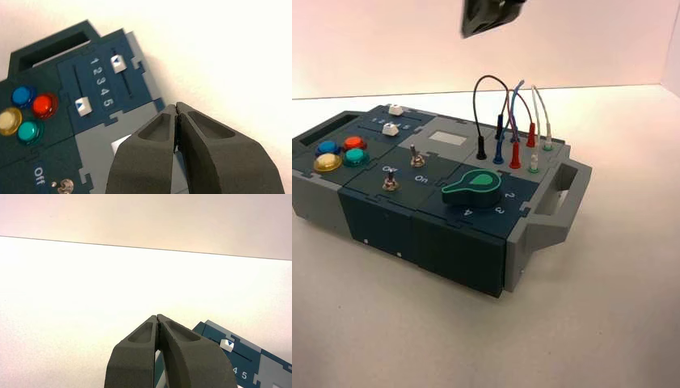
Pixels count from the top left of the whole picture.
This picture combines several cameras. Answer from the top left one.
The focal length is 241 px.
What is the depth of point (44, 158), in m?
0.27
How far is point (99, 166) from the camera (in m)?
0.26
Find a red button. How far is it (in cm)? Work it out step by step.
Location: (44, 104)
Endpoints: (39, 118), (49, 94)
Span in the image = √((49 - 39)² + (118 - 94)²) = 26 px
True span ≈ 3.0 cm
Depth = focal length · true span / span in the image = 241 · 3.0 / 26 = 27.8 cm
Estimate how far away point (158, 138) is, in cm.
8.8
